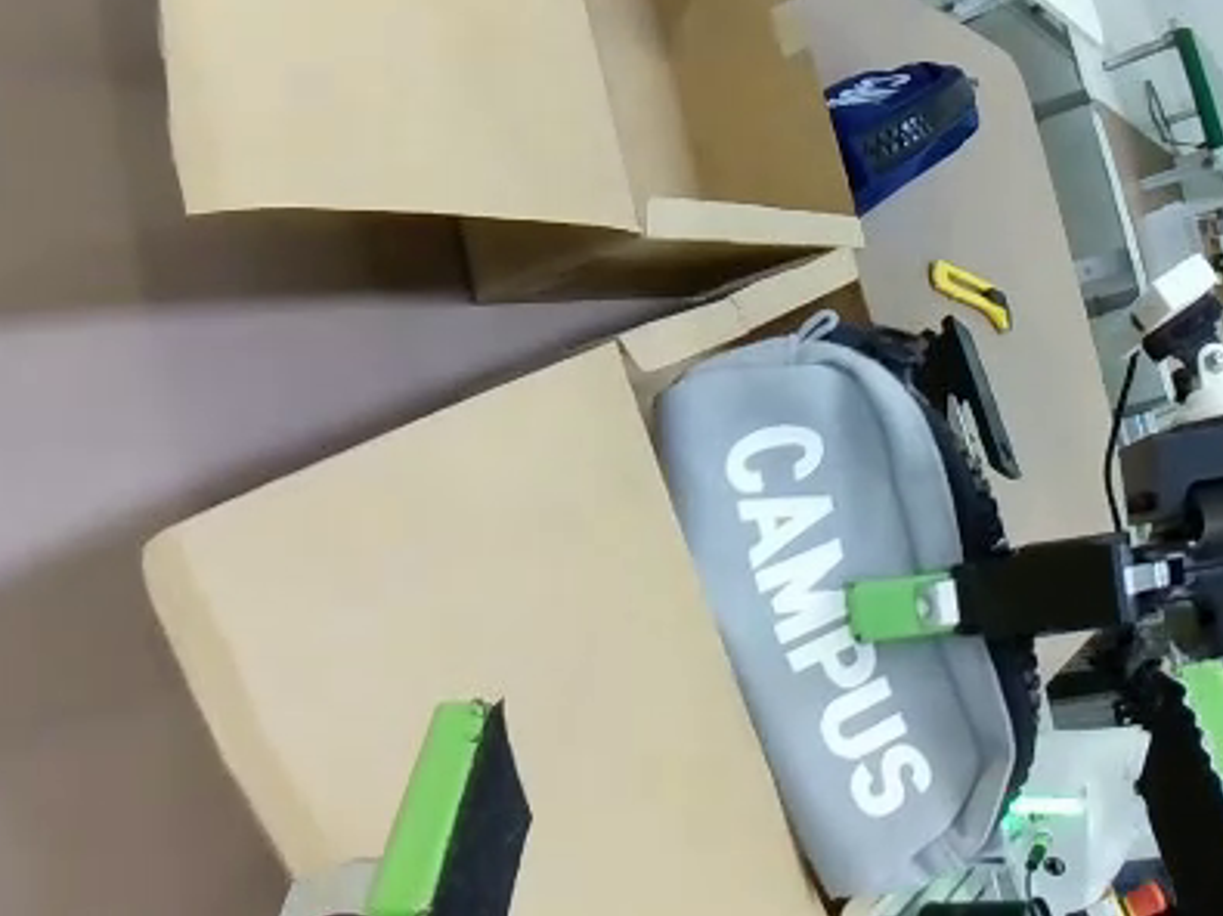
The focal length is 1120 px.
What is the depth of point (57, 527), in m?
0.271
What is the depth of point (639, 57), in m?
0.563
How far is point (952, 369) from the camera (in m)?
0.764
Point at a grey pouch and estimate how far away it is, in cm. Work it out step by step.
Position in the image: (803, 471)
Opposite edges: (763, 345), (938, 870)
Size in pixels = sqrt((938 - 763)^2 + (870 - 345)^2) = 553 px
Real size ≈ 20.9 cm
Distance = focal length * real size / size in pixels = 1120 * 20.9 / 553 = 42.3 cm
